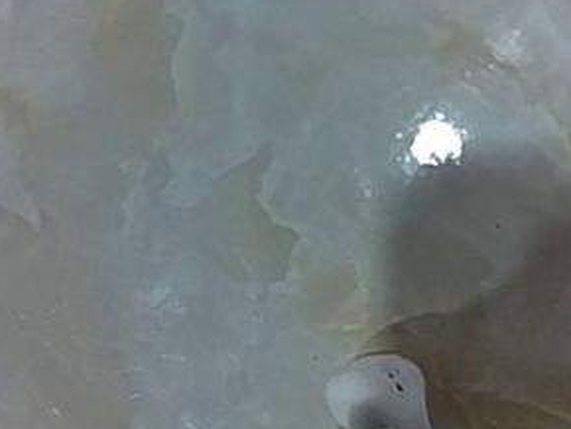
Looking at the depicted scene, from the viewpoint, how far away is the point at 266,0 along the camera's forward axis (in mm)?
123

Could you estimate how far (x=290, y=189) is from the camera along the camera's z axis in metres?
0.122

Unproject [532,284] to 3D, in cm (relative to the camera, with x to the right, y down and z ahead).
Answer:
(4.2, 1.3, 11.1)

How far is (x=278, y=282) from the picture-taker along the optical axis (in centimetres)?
12.2

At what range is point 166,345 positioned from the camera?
0.128 meters

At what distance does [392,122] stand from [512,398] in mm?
54

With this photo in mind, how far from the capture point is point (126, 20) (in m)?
0.130

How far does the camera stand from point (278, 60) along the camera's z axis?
0.122 m

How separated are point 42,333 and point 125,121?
1.90 inches

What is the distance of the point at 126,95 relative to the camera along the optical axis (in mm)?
130

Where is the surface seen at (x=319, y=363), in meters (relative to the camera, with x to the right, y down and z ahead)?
(0.006, 0.027, 0.120)

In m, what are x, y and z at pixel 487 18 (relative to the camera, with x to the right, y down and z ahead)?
(0.036, -0.035, 0.112)

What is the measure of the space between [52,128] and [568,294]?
0.106m

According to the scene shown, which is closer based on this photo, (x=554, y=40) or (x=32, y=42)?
(x=554, y=40)

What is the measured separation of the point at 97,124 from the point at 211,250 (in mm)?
35

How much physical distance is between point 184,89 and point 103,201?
0.028m

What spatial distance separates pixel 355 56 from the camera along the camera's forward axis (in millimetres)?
118

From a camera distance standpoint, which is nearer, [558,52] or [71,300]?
[558,52]

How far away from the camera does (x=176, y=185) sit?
0.127m

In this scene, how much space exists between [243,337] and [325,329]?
1.6 cm
